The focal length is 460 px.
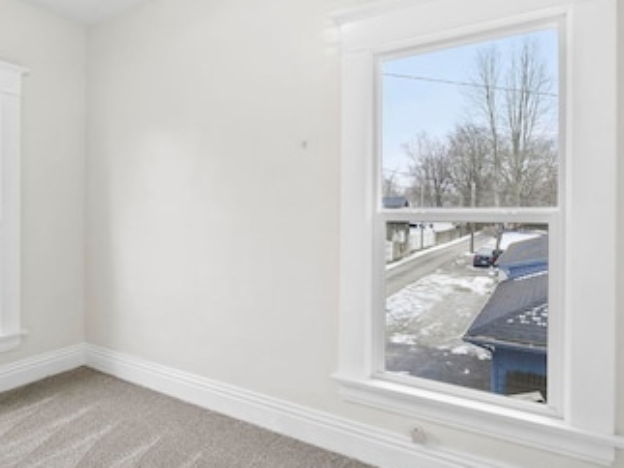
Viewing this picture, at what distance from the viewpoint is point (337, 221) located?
2.33 meters

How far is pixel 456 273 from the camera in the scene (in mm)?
2169

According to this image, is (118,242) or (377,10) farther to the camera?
(118,242)

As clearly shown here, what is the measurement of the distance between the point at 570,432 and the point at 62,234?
10.2 feet

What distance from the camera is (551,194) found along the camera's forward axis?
195 cm

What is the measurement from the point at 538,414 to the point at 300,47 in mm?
1960

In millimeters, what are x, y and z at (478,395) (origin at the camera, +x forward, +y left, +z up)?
(2121, -684, -681)

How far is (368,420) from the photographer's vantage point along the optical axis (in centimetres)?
228

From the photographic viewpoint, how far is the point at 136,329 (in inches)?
120

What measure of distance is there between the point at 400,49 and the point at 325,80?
38cm

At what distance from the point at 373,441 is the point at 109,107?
8.78 feet

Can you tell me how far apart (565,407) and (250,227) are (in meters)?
1.61

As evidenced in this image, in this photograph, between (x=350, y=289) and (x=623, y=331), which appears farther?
(x=350, y=289)

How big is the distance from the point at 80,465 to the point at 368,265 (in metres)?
1.64

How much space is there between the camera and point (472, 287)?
7.06 ft

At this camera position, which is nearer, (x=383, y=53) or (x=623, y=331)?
(x=623, y=331)

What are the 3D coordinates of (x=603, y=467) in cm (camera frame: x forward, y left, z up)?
(185, -102, -83)

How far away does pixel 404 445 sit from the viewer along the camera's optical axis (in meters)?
2.19

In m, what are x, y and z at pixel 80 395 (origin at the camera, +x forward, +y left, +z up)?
(2.81, 1.48, -1.01)

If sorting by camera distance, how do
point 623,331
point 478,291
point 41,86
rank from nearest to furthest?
point 623,331 < point 478,291 < point 41,86

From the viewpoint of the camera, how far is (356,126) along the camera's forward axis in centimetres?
223

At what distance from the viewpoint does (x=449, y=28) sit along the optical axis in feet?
6.63

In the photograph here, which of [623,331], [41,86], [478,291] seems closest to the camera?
[623,331]
